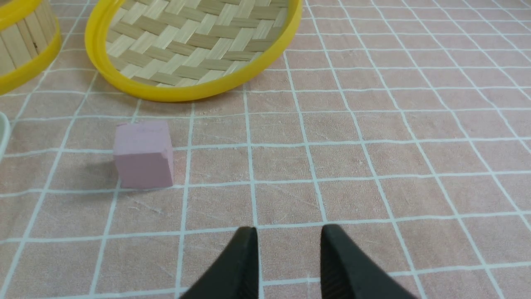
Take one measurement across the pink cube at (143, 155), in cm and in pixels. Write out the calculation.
True size ≈ 4.7 cm
Opposite edges: (141, 122), (145, 188)
Apparent size = √((145 - 141)² + (188 - 122)²) = 66 px
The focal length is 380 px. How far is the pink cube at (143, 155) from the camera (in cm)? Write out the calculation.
Depth = focal length × true size / apparent size = 380 × 4.7 / 66 = 27.1 cm
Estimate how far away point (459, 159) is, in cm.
30.4
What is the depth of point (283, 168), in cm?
29.0
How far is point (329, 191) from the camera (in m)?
0.275
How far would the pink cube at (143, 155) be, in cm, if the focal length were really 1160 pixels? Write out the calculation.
Depth = focal length × true size / apparent size = 1160 × 4.7 / 66 = 82.6 cm
